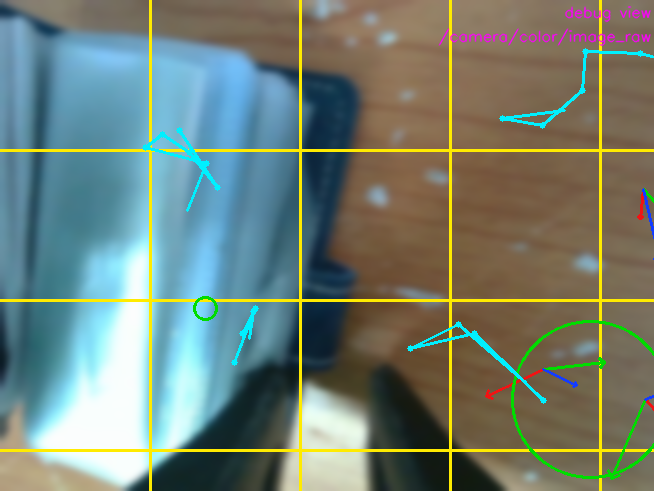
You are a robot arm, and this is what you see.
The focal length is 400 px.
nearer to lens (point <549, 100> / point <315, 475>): Point <549, 100>.
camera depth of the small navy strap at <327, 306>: 9.3cm.
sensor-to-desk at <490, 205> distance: 8.4cm.
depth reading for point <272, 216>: 8.7cm.
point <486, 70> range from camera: 8.0cm.
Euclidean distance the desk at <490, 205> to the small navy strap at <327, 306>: 4.2cm.
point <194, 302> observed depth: 8.3cm.
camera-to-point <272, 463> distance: 8.0cm.
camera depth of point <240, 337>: 8.9cm.
